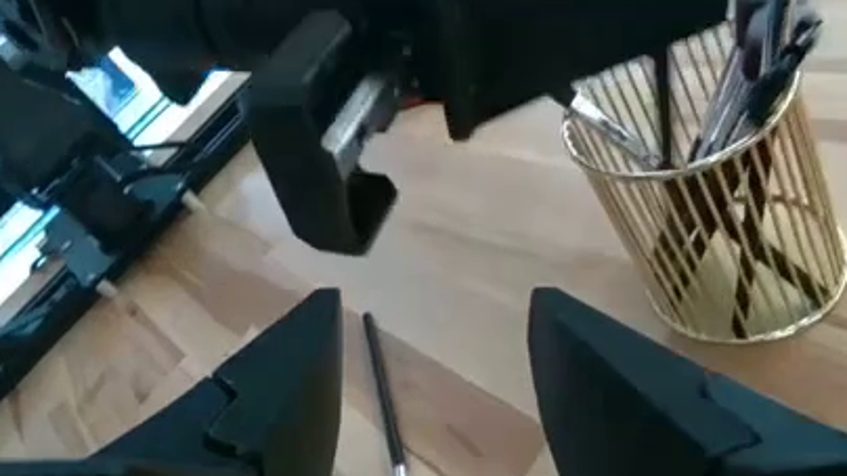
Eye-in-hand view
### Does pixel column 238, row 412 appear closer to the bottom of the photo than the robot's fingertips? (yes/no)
yes

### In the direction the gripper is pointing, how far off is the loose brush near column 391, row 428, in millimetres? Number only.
172

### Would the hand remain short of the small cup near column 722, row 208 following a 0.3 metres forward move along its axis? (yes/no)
no

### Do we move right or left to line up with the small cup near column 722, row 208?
right

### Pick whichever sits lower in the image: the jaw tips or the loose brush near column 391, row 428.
the loose brush near column 391, row 428

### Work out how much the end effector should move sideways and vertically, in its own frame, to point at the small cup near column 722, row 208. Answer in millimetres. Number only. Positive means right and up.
[104, -28]

